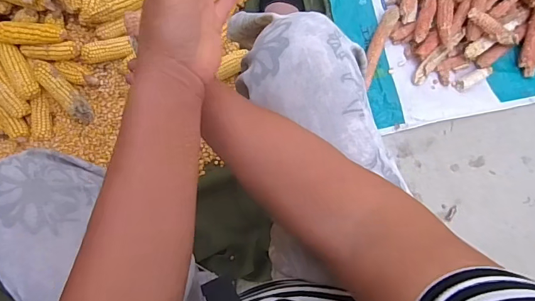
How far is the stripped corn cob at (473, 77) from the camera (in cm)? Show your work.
Edge pixels: (455, 88), (491, 67)
Actual span: about 8.8 cm
Span in the image = sqrt((491 - 455)^2 + (88 - 67)^2) = 42 px
Focal length: about 400 px
Depth = focal length * actual span / span in the image = 400 * 8.8 / 42 = 83.8 cm
